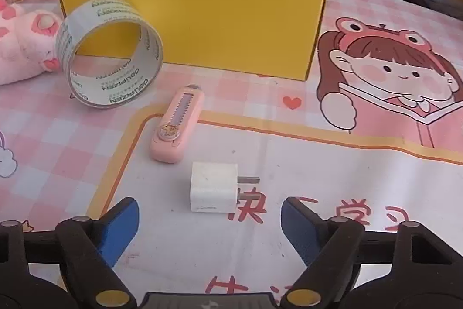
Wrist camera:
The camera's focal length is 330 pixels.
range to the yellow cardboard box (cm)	26.0
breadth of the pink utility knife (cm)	2.5
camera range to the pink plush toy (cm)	25.5
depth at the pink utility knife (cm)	23.9
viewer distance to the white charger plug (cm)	19.0
